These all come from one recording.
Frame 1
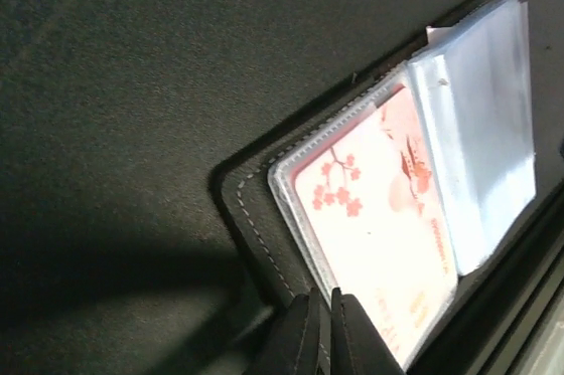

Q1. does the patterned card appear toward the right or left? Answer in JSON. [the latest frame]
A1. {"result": "right"}

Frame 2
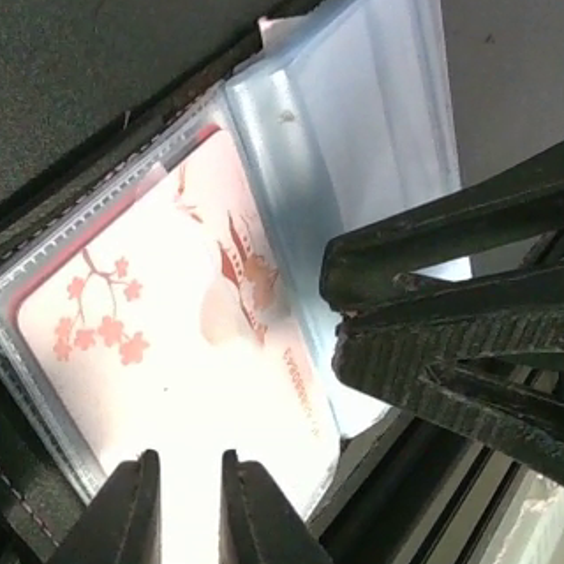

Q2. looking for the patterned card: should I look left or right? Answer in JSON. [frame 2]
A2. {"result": "left"}

